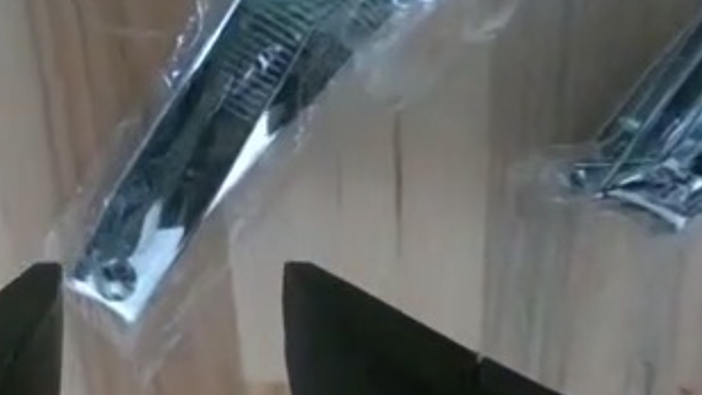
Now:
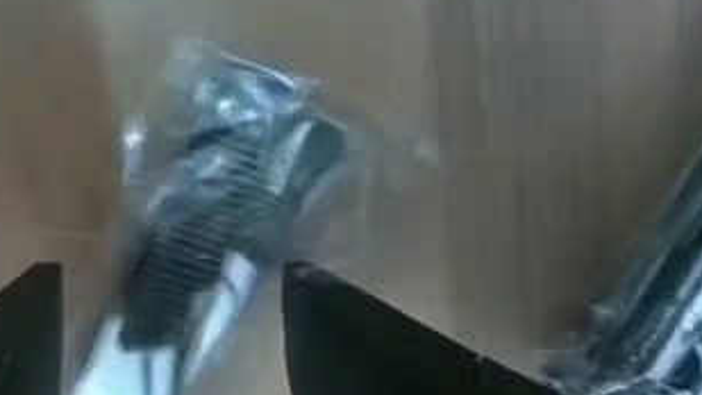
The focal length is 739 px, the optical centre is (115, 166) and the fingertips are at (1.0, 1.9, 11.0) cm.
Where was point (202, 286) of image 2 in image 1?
[266, 86]
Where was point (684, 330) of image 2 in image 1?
out of view
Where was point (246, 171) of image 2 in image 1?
out of view
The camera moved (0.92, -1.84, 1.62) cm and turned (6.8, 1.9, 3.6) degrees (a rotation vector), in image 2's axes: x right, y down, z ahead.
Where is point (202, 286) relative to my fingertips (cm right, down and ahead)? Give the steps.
Same point in image 1: (266, 86)
Lens distortion: small
Corrected for the turn = (266, 86) rotated by (-6.8, -1.9, -3.6) degrees = (237, 166)
Shift in y = 166 − 286 = -120 px
Pixels from centre = 166 − 166 = 0 px
Depth = (focal length × move down − pixels from centre × move ahead) / shift = (739 × (-1.84) − 0 × 1.62) / (-120) = (-1359.76 − 0) / (-120) = -1359.76 / (-120) = 11.3 cm
Right of the camera = (x − centre x) × depth / focal length = (202 − 115) × 11.3 / 739 = 1.3 cm
Down from the camera = (y − centre y) × depth / focal length = (286 − 166) × 11.3 / 739 = 1.8 cm
Offset = (right, down, depth) − fingertips = (1.3, 1.8, 11.3) − (1.0, 1.9, 11.0) = (0.3, -0.1, 0.3) cm
Between the fingers? yes
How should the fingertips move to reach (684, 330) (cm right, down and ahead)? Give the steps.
Same point in image 1: out of view, so can't triangulate
Estimated depth ≈ 9.0 cm
Right of the camera ≈ 7.1 cm
Down from the camera ≈ 2.0 cm
Offset = (right, down, depth) − fingertips = (7.1, 2.0, 9.0) − (1.0, 1.9, 11.0) = (6.1, 0.1, -2.0) cm
Between the fingers? no
